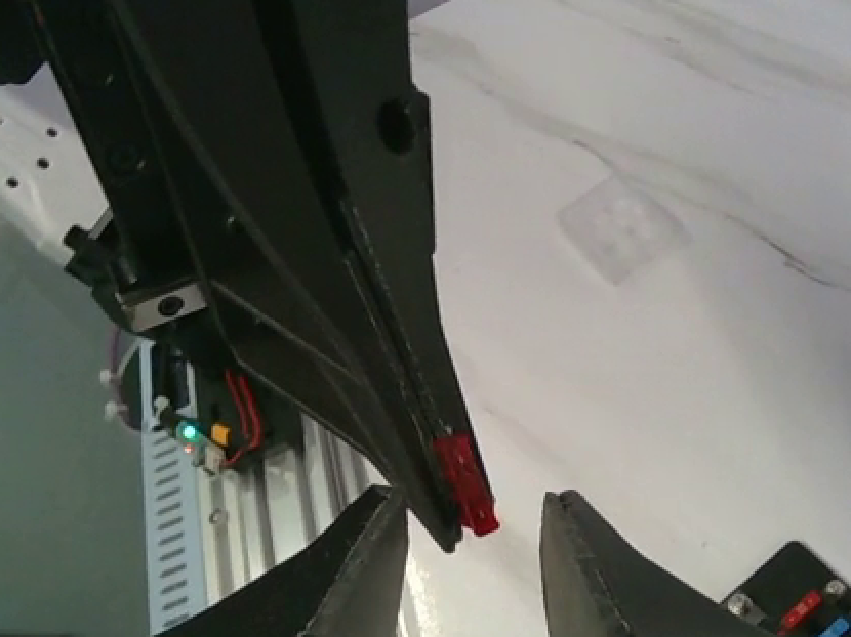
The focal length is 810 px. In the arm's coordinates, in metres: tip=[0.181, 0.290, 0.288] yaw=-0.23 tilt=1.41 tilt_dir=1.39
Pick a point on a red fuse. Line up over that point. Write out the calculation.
Red fuse: at (813, 597)
Where the gripper would land: (471, 521)
Gap right in the picture ≈ 0.080 m
Gap up in the picture ≈ 0.046 m (measured in the arm's xy plane; from this camera angle, the point appears below the landing spot)
Picture right, in the arm's axes = (cos(yaw), sin(yaw)) = (cos(-0.23), sin(-0.23)) = (0.974, -0.228)
Picture up, in the arm's axes = (-sin(yaw), cos(yaw)) = (0.228, 0.974)
Move = gap right · picture right + gap up · picture up = 0.080 · (0.974, -0.228) + 0.046 · (0.228, 0.974) = (0.088, 0.027) m
Goal = tip + move = (0.181, 0.290) + (0.088, 0.027) = (0.269, 0.317) m
Distance to move = √(0.088² + 0.027²) = 0.092 m
Lined up before moving (within 0.02 m)? 0.092 ≥ 0.02, so no
